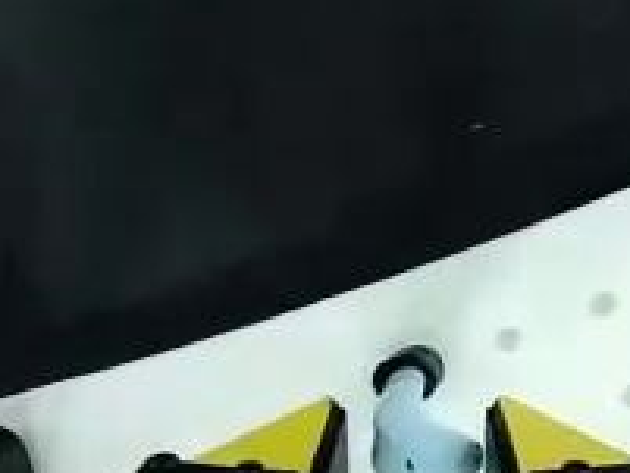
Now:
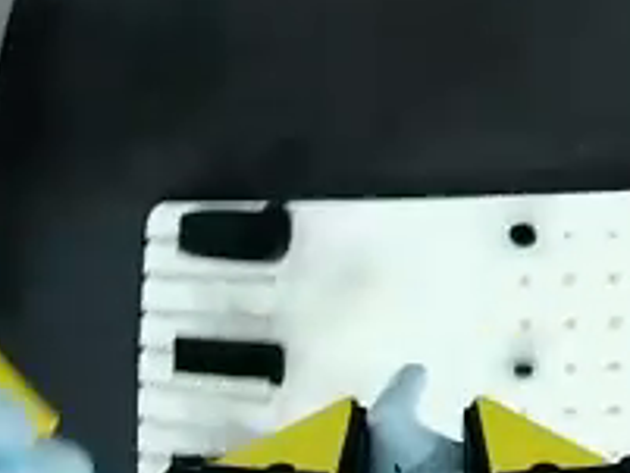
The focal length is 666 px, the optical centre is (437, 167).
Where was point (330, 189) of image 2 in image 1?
[66, 347]
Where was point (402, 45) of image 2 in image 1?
[99, 42]
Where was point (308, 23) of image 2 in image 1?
out of view
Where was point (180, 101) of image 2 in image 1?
out of view
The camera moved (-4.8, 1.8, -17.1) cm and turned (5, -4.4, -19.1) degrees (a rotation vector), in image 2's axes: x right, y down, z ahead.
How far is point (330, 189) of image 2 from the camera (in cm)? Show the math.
In image 1: (66, 347)
Lens distortion: too large to triangulate
Estimated depth ≈ 33.1 cm
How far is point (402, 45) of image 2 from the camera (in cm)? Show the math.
In image 1: (99, 42)
Lens distortion: too large to triangulate
Estimated depth ≈ 34.3 cm
